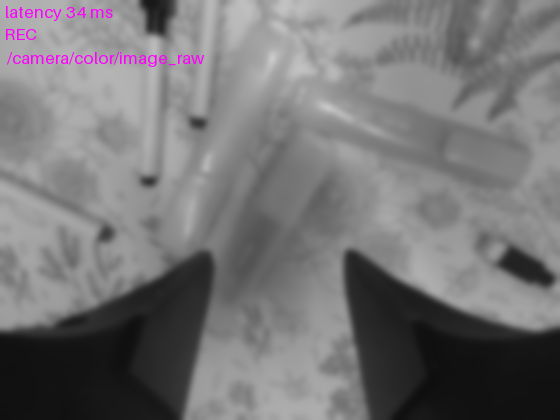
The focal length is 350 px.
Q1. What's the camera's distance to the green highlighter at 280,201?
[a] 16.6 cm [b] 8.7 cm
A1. a

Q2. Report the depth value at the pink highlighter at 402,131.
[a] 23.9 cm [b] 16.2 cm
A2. b

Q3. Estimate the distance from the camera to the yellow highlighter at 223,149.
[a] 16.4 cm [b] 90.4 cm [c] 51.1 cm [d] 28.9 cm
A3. a

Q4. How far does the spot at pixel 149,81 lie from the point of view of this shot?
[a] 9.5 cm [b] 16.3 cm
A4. b

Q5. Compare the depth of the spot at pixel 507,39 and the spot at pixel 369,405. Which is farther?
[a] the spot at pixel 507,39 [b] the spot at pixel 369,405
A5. a

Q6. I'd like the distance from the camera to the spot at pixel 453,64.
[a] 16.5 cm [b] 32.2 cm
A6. a

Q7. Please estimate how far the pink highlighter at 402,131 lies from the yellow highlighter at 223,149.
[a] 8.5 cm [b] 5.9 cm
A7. a

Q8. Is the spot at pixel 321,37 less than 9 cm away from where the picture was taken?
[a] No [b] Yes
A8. a

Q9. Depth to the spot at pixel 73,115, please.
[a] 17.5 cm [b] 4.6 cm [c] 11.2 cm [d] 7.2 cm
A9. a

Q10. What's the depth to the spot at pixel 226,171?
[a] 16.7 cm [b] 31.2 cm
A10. a

